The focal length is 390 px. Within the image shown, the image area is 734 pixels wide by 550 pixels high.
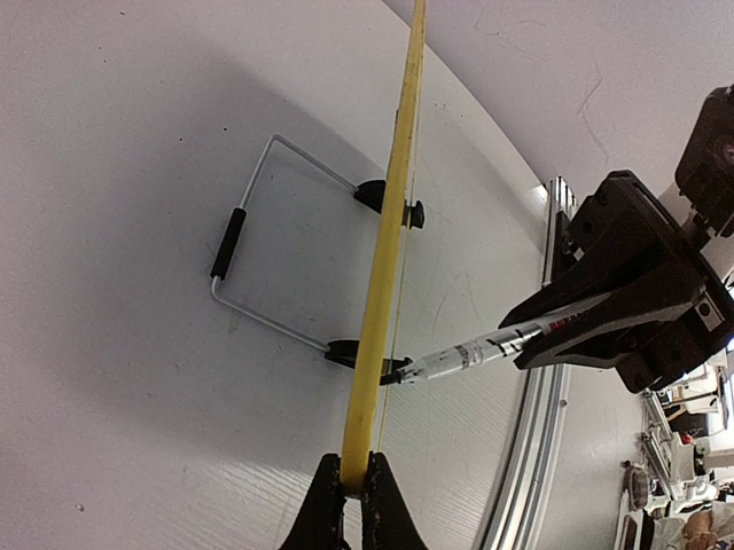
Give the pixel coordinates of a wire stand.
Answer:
(228, 241)

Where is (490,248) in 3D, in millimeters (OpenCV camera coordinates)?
(173, -26, 488)

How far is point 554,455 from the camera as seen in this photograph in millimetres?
409

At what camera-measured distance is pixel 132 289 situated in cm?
21.9

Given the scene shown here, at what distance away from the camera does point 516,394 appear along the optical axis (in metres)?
0.421

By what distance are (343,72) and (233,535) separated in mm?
470

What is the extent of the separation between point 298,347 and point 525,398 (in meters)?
0.306

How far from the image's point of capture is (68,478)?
0.511 feet

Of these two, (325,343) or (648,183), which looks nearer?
(325,343)

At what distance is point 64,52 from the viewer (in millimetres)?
228

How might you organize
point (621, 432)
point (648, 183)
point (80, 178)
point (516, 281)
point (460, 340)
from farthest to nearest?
1. point (648, 183)
2. point (621, 432)
3. point (516, 281)
4. point (460, 340)
5. point (80, 178)

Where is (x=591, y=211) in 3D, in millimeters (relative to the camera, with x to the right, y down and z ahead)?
(115, -28, 168)

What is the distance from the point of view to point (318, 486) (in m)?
0.075

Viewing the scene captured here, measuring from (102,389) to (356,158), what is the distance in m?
0.309

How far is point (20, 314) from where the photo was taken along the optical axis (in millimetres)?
169

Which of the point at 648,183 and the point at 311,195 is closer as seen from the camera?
the point at 311,195

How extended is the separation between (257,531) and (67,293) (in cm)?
19.2

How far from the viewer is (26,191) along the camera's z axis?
0.622ft
